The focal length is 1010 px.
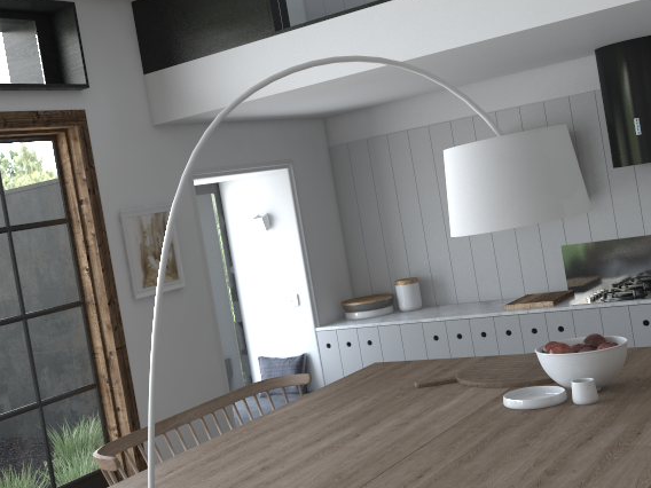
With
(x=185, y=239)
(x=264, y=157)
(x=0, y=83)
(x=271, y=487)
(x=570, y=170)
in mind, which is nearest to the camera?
(x=271, y=487)

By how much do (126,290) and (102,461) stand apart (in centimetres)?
176

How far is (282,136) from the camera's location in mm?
6699

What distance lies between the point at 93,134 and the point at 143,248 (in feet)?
2.18

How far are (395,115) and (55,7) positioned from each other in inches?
105

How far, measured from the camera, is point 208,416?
5.67m

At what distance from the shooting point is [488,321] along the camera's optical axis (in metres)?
6.16

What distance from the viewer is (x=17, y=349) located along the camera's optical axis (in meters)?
4.71

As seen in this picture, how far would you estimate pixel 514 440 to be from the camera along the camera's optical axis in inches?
126

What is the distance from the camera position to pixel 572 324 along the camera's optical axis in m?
5.92

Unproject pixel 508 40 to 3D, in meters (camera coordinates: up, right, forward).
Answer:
(0.93, 0.82, 4.76)

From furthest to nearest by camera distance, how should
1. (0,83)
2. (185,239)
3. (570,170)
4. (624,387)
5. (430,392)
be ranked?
(185,239), (0,83), (430,392), (624,387), (570,170)

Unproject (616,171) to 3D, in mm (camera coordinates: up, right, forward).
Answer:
(431, 1702, 6267)

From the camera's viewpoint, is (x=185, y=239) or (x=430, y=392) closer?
(x=430, y=392)

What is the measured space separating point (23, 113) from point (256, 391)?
1.72 metres

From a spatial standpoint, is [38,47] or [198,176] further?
[198,176]

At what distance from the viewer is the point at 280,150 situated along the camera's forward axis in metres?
6.66

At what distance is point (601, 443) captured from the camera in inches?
120

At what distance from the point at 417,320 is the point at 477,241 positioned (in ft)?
2.39

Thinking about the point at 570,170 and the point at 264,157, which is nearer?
the point at 570,170

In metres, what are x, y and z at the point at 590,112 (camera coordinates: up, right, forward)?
(0.78, 1.56, 6.30)

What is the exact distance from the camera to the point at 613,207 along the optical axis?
6.30 meters

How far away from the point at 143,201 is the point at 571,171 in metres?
2.75
